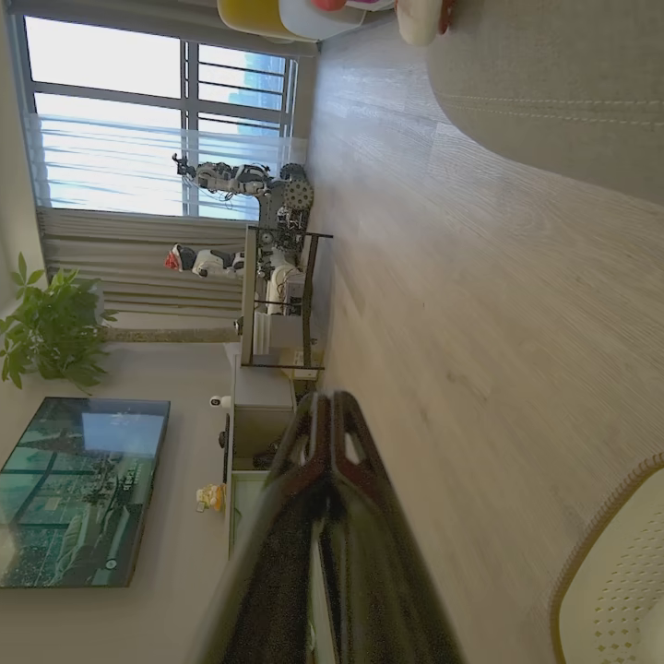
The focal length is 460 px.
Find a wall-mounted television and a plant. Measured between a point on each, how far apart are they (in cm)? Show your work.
Wall-mounted television: at (56, 527), depth ~ 225.4 cm
Plant: at (53, 330), depth ~ 330.3 cm
Gap in the image plane ~ 116.2 cm
Depth gap = 330.3 - 225.4 = 104.9 cm
Total distance = sqrt(gap in the image plane**2 + depth gap**2) = sqrt(116.2**2 + 104.9**2) = 156.5 cm
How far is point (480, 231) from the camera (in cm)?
94.8
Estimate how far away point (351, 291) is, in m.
2.026
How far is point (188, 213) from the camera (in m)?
3.818
